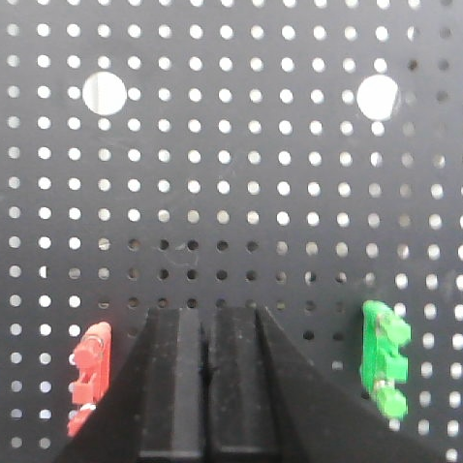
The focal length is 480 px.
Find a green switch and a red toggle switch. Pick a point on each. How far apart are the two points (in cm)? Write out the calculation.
Green switch: pixel (385, 329), depth ≈ 23.3 cm
Red toggle switch: pixel (91, 354), depth ≈ 23.2 cm
Offset in the image plane ≈ 14.3 cm
Depth offset = 23.3 - 23.2 = 0.1 cm
Distance = √(offset in the image plane² + depth offset²) = √(14.3² + 0.1²) = 14.3 cm
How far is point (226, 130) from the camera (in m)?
0.261
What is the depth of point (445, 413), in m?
0.266
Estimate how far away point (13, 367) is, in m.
0.270
